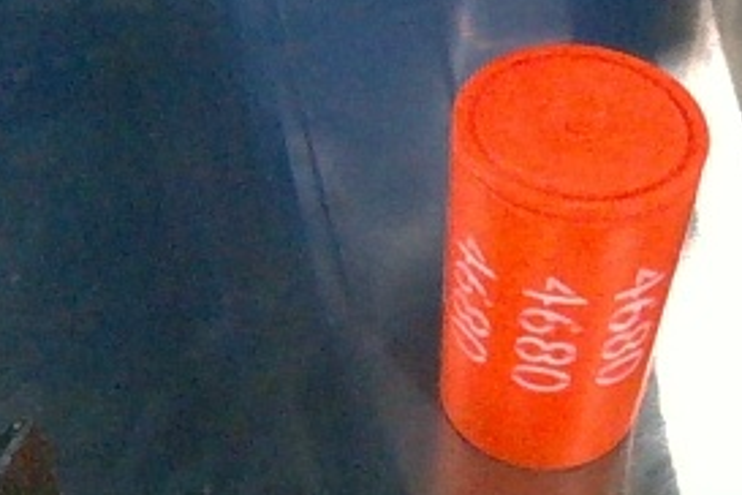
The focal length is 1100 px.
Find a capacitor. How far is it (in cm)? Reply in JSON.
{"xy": [572, 262], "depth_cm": 20.1}
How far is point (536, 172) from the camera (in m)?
0.199
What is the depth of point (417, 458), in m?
0.251
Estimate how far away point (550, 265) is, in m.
0.202
